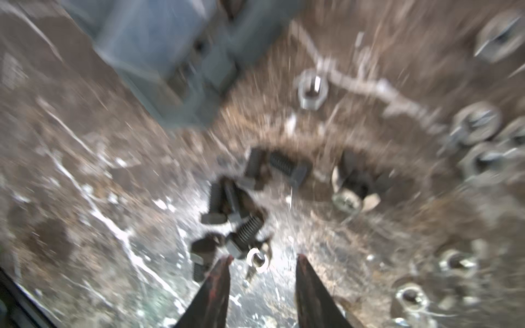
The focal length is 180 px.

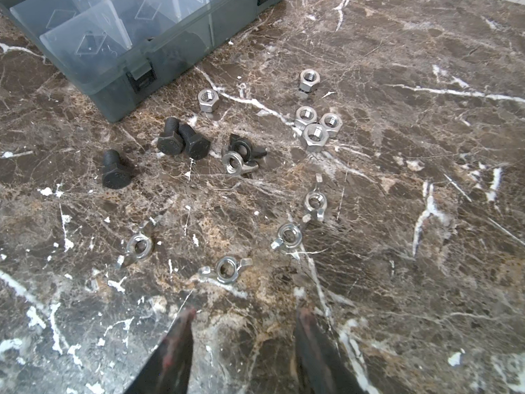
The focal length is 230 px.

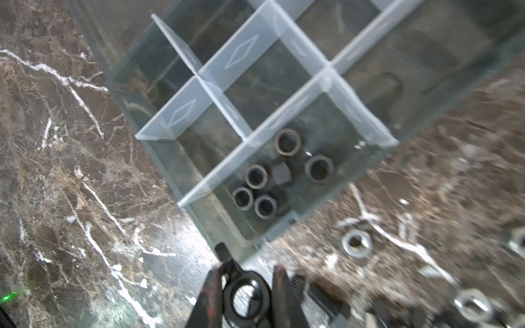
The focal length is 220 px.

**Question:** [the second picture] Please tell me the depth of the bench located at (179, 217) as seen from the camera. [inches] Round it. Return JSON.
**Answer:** {"estimate_in": 8}

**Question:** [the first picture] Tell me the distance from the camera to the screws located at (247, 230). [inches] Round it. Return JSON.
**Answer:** {"estimate_in": 6}

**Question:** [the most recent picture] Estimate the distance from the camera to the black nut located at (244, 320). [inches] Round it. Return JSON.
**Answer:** {"estimate_in": 3}

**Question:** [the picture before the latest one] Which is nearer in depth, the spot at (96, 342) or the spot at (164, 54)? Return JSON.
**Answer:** {"estimate": "spot at (96, 342)"}

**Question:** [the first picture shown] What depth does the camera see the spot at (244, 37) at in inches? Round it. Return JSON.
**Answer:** {"estimate_in": 5}

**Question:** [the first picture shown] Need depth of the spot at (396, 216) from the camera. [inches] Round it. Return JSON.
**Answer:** {"estimate_in": 5}

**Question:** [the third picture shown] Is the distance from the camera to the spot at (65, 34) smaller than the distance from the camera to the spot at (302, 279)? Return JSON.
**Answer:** {"estimate": false}

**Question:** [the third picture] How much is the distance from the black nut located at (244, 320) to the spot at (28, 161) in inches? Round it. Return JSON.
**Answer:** {"estimate_in": 15}

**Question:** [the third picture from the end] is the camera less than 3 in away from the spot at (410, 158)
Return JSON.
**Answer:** {"estimate": false}

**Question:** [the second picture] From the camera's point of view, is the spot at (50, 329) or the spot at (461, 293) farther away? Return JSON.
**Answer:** {"estimate": "spot at (461, 293)"}

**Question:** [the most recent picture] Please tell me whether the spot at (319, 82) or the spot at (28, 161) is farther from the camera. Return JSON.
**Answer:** {"estimate": "spot at (28, 161)"}

